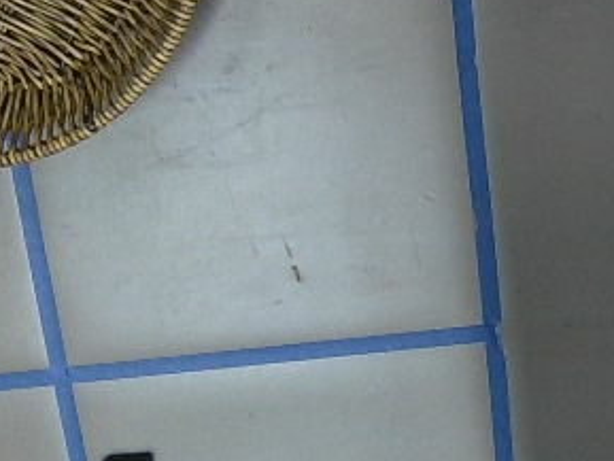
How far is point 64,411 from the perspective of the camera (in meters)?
0.567

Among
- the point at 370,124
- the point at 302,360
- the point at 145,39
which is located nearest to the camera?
the point at 145,39

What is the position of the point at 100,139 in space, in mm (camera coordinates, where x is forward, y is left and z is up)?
(517, 106, 47)

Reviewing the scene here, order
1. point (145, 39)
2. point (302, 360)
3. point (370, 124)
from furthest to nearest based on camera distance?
point (302, 360)
point (370, 124)
point (145, 39)

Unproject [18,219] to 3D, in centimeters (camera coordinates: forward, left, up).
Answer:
(53.4, 15.2, 0.6)

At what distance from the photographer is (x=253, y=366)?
54.9 centimetres

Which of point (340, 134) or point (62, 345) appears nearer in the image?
point (340, 134)

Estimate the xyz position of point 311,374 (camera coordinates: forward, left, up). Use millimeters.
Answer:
(548, -3, -78)

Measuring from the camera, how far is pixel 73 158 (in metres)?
0.521

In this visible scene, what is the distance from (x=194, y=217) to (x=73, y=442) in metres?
0.151

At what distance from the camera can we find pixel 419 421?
55.1 cm

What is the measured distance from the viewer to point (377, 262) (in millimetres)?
525

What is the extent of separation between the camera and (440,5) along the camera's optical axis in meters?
0.481

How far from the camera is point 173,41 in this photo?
45.6cm

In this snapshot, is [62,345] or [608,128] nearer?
[608,128]

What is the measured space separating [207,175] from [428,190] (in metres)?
0.115

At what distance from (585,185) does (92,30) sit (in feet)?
0.852

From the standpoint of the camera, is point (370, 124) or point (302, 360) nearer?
point (370, 124)

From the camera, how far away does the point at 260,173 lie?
0.516 meters

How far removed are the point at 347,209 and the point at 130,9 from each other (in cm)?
14.8

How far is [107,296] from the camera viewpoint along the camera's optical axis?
544 mm

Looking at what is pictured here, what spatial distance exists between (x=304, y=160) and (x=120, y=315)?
133mm

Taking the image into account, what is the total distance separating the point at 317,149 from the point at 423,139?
55mm
